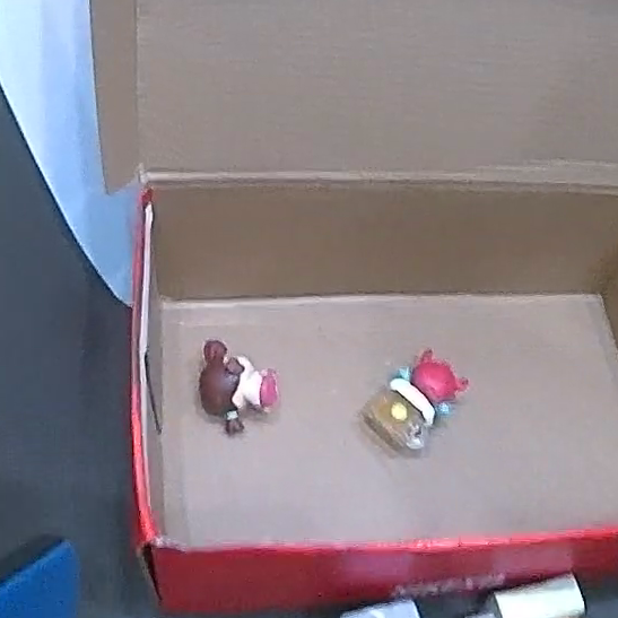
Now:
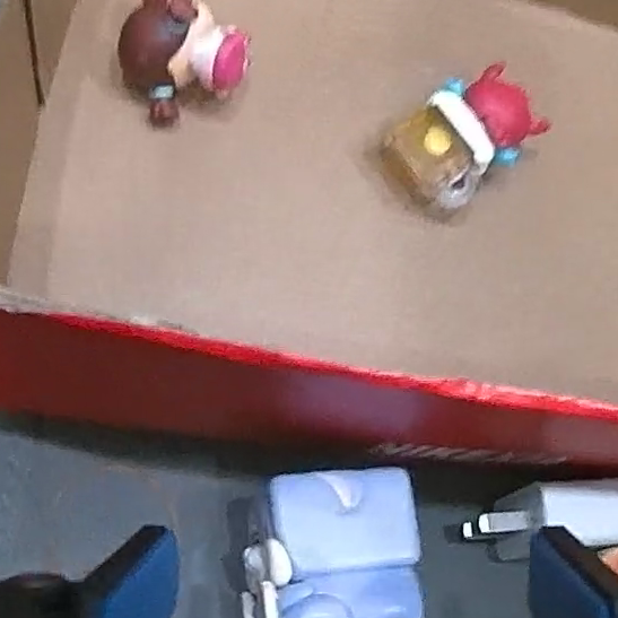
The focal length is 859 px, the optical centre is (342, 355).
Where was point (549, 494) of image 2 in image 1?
[502, 598]
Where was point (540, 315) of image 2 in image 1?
[487, 498]
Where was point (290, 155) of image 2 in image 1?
[315, 437]
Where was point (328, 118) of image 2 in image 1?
[333, 408]
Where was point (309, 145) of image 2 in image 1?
[325, 428]
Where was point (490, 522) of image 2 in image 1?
out of view
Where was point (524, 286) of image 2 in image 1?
[473, 483]
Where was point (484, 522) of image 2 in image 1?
out of view
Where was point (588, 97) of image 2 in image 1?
[496, 349]
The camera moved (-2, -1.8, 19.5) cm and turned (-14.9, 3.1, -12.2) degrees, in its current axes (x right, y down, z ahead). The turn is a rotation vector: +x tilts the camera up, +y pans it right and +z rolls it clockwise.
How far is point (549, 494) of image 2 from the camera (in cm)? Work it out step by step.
In image 1: (502, 598)
Lens distortion: too large to triangulate
Estimated depth: about 24.9 cm
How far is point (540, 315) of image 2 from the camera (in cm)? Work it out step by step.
In image 1: (487, 498)
Lens distortion: small
With the camera's turn undone = (487, 498) rotated by (14.9, -3.1, 12.2) degrees = (429, 296)
Shift in x = 429 - 540 = -111 px
Pixels from centre = 429 - 342 = 87 px
Depth = (focal length * move right - pixels from centre * move ahead) / shift = (859 * (-2) - 87 * 19.5) / (-111) = (-1718 - 1696.5) / (-111) = -3414.5 / (-111) = 30.8 cm
